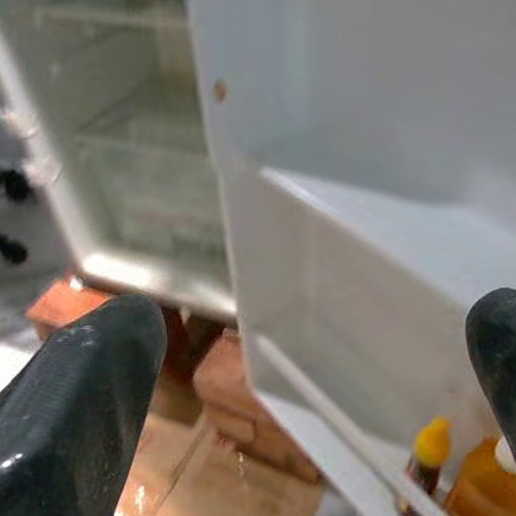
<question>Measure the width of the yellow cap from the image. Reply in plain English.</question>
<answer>3.1 cm or so.</answer>
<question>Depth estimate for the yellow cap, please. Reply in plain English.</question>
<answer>Roughly 43.6 cm.</answer>
